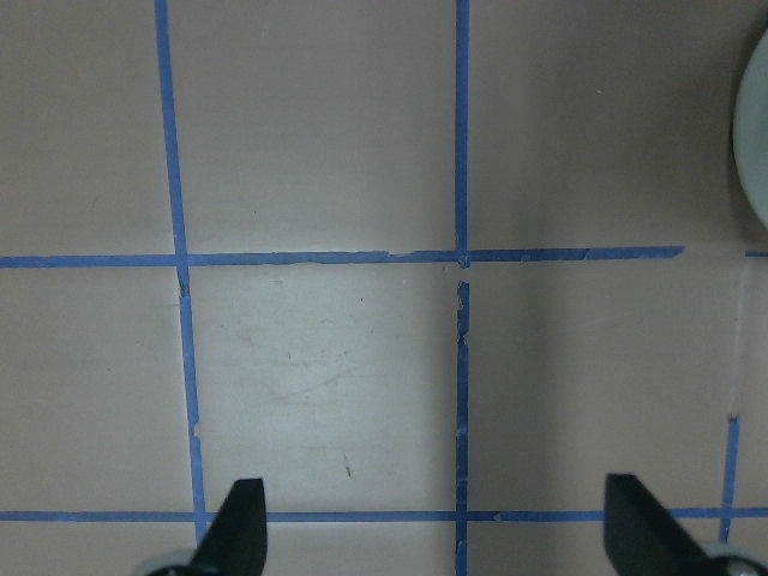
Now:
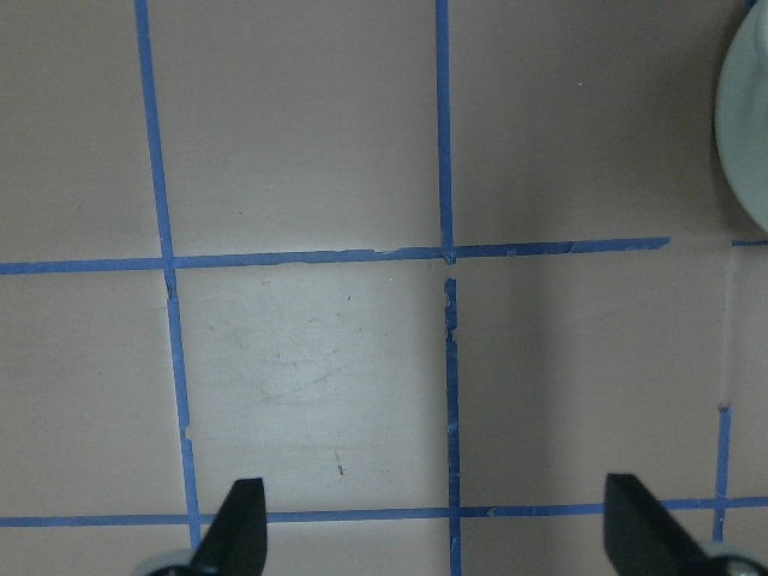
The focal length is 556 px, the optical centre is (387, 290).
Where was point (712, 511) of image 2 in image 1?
[718, 521]
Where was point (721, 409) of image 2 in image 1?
[730, 419]
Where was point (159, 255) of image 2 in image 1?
[172, 252]
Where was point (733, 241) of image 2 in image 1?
[747, 252]
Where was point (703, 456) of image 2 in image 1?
[711, 466]
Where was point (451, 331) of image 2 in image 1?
[463, 335]
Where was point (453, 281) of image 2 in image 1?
[466, 285]
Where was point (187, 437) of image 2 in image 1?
[196, 435]
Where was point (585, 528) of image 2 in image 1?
[591, 535]
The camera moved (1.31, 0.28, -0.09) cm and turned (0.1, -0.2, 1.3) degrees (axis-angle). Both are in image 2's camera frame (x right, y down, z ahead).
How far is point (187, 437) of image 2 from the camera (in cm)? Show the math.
Same point in image 1: (196, 435)
Lens distortion: small
Without the rotation = (196, 435) rotated by (-0.1, 0.2, -1.3) degrees = (201, 440)
Disparity in x = 201 - 187 = 14 px
Pixels from centre = 201 - 387 = -186 px
Depth = (focal length × move right - pixels from centre × move ahead) / disparity = (556 × 1.31 - (-186) × (-0.09)) / 14 = (728.36 - 16.74) / 14 = 711.62 / 14 = 50.8 cm
